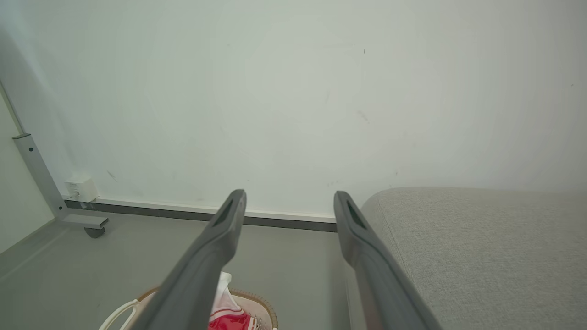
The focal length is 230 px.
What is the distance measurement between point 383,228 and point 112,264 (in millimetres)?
814

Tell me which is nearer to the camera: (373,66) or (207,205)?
(373,66)

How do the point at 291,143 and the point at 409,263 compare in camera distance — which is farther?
the point at 291,143

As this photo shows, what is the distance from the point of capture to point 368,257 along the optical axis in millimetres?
73

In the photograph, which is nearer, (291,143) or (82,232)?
(291,143)

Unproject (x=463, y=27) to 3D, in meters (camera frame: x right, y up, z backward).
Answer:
(0.402, 0.364, -0.502)

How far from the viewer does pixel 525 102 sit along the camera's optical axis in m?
0.556

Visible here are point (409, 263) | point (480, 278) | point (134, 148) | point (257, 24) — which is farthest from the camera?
point (134, 148)

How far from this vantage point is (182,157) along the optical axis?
77.1 centimetres

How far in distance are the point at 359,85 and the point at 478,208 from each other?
403 millimetres

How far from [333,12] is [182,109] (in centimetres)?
49.9

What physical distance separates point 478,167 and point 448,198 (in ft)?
1.266

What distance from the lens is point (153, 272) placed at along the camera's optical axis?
675mm

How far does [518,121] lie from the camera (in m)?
0.580

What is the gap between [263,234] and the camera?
83.0cm

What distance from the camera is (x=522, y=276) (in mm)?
246

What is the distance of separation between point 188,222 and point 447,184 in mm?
930

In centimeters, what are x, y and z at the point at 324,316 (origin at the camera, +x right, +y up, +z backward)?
(8.2, -33.9, -56.5)

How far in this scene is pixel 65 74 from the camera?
67.9cm

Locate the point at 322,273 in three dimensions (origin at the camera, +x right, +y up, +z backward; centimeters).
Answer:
(9.1, -27.6, -68.1)

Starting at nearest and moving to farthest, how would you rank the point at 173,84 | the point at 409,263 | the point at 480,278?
the point at 480,278 < the point at 409,263 < the point at 173,84

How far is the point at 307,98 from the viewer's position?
0.630 m

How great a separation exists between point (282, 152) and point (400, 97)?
367mm
